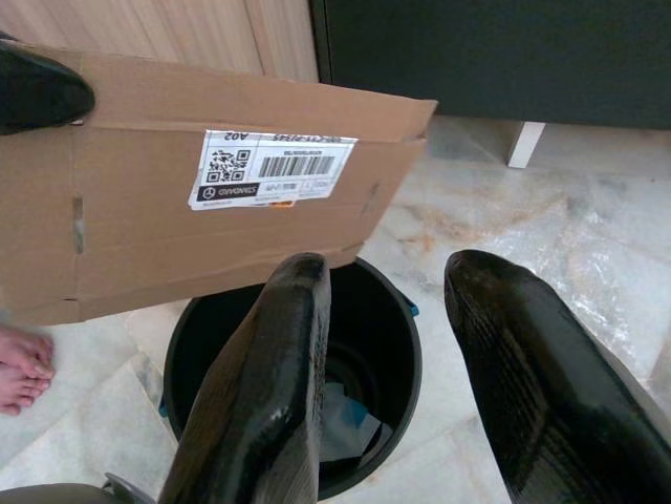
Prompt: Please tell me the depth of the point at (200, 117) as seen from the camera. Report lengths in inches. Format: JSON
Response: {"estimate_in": 7.6}

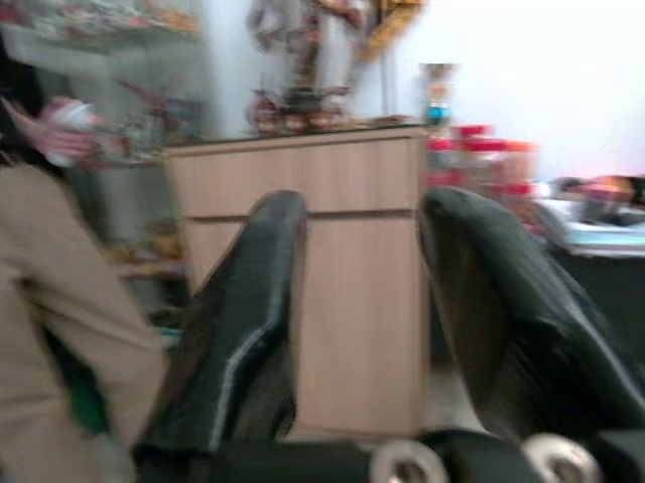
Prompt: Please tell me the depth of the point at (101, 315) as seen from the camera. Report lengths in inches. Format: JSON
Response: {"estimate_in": 33.9}

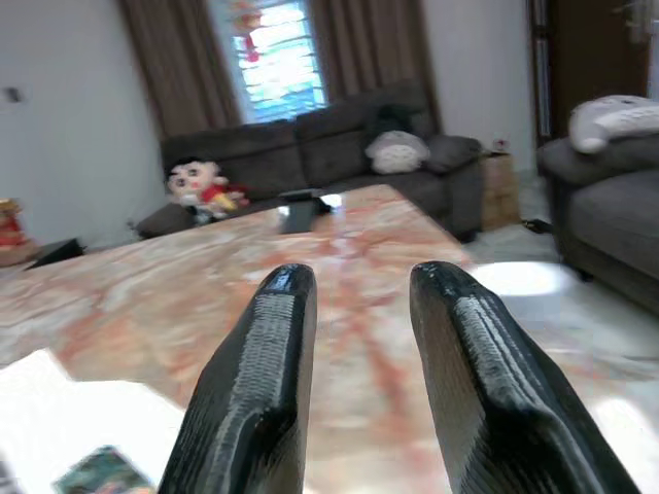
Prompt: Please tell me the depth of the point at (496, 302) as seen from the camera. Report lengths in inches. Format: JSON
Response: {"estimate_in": 2.8}

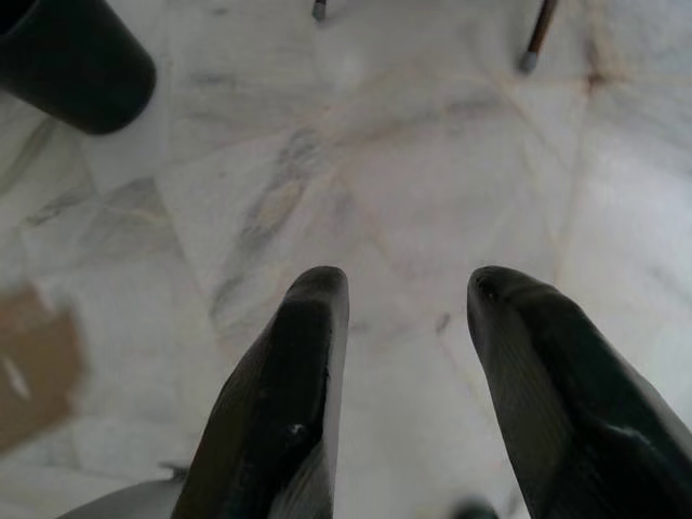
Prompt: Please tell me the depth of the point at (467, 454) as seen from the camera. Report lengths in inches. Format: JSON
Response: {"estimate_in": 25.0}

